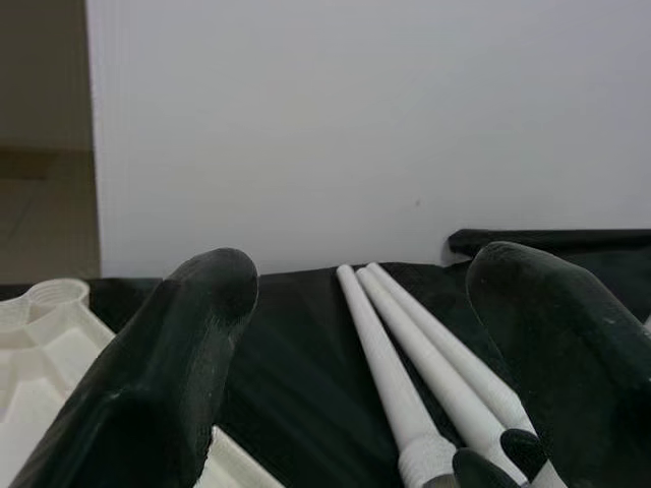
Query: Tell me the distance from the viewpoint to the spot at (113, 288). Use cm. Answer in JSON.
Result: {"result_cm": 56}
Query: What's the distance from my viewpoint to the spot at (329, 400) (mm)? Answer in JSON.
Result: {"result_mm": 432}
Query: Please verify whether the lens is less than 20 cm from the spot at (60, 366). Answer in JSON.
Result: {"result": false}
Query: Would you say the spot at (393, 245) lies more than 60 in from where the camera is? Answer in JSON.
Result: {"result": false}
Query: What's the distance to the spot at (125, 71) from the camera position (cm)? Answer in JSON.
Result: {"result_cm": 49}
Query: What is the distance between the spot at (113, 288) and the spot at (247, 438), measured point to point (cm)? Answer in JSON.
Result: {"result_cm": 32}
